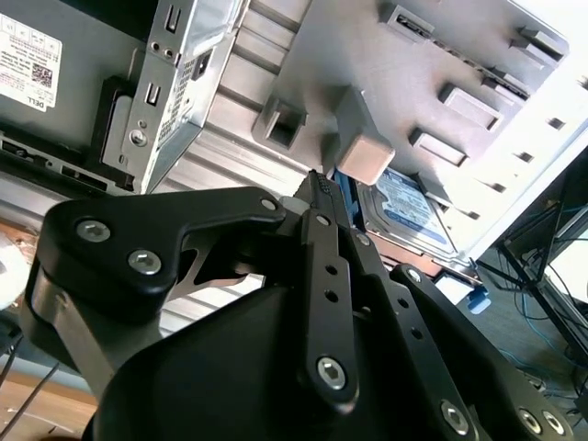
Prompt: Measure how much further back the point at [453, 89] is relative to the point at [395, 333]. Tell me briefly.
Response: Just about 236mm.

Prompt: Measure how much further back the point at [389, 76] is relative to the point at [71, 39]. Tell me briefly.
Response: Just about 144mm.

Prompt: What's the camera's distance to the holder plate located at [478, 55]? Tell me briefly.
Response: 313mm.

